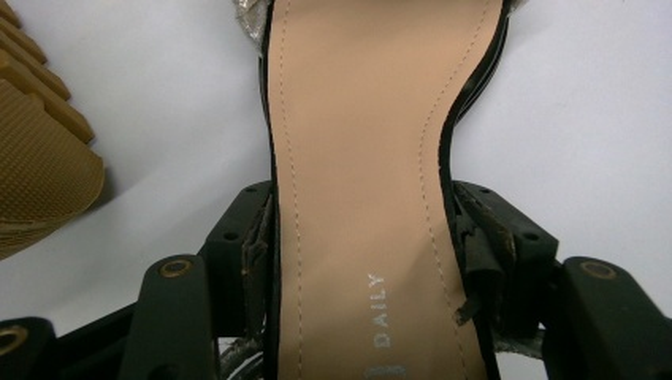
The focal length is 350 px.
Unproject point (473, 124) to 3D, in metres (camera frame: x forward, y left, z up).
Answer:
(0.127, -0.051, 0.025)

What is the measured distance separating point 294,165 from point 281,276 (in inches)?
1.10

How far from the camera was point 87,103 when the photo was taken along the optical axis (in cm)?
12.9

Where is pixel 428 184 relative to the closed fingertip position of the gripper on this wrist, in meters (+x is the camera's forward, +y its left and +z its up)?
(-0.027, -0.014, 0.009)

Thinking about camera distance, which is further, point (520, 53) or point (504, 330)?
point (520, 53)

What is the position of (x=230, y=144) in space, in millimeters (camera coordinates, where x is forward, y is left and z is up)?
(127, 39, 17)

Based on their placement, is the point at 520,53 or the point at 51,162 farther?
the point at 520,53

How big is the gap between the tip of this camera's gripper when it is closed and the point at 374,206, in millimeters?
29

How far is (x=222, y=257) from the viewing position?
0.227ft

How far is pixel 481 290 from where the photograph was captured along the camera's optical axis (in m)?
0.074

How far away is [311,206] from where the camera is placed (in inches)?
3.33

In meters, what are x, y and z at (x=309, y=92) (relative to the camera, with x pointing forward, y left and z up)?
(0.094, 0.007, 0.027)

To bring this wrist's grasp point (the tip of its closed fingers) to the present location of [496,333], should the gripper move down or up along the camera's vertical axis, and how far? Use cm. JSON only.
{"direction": "down", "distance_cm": 2.3}

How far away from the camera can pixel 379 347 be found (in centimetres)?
7.0

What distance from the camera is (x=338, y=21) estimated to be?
9.9 centimetres

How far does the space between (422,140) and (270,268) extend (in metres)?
0.050

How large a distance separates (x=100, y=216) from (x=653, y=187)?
0.202 meters

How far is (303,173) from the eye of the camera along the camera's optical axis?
0.087m

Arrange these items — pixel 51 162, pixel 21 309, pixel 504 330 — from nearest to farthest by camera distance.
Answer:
pixel 504 330, pixel 51 162, pixel 21 309

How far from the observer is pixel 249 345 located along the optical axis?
7.2cm

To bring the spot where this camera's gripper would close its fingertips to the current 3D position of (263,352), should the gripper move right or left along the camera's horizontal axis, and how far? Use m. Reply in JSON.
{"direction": "left", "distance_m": 0.025}

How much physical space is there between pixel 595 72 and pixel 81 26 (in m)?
0.198

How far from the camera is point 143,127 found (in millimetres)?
128

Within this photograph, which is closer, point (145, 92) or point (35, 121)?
point (35, 121)

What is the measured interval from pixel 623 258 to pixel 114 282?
7.16 inches

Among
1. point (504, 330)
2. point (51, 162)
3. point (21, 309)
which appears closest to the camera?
point (504, 330)

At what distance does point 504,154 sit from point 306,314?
3.73 inches
